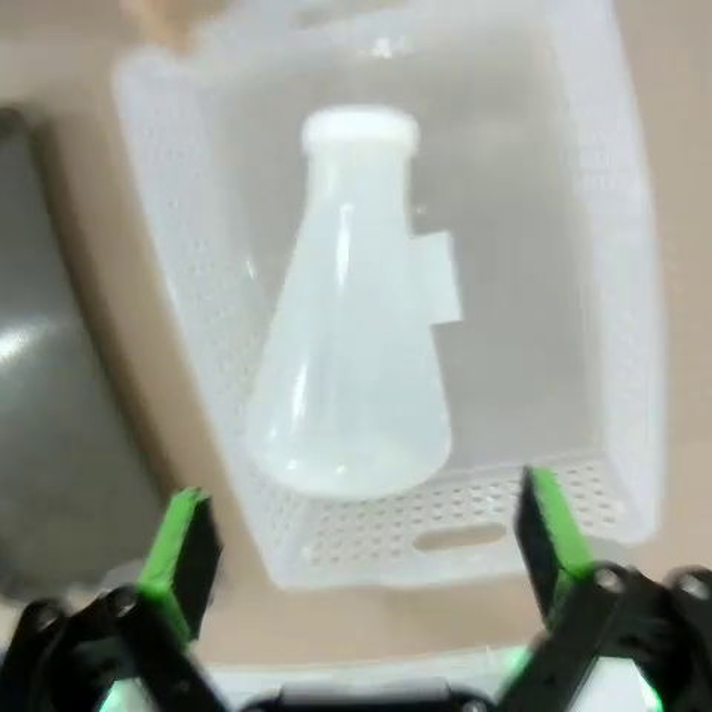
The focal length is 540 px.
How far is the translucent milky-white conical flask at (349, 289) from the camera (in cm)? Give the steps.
Actual span ≈ 18.2 cm
Endpoints: (349, 107), (349, 499)
Span in pixels = 499 - 107 = 392 px
Distance from the camera = focal length * actual span / span in pixels = 540 * 18.2 / 392 = 25.1 cm
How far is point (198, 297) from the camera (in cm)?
25.4
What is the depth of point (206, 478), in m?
0.361
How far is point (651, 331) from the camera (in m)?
0.211
